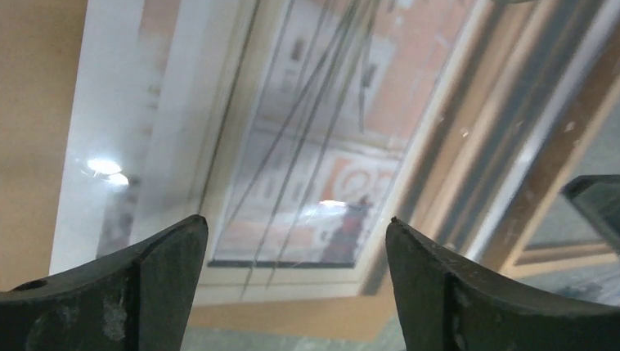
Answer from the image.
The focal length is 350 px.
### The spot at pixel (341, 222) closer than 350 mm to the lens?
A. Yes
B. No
A. Yes

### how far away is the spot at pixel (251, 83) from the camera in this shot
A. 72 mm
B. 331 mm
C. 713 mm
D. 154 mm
D. 154 mm

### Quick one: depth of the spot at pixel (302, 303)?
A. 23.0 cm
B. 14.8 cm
A. 23.0 cm

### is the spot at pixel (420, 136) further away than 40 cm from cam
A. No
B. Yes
A. No

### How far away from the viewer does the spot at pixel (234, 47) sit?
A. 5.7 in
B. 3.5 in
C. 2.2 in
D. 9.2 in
A. 5.7 in

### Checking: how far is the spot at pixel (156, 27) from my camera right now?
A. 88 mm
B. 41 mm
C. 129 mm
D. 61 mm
C. 129 mm

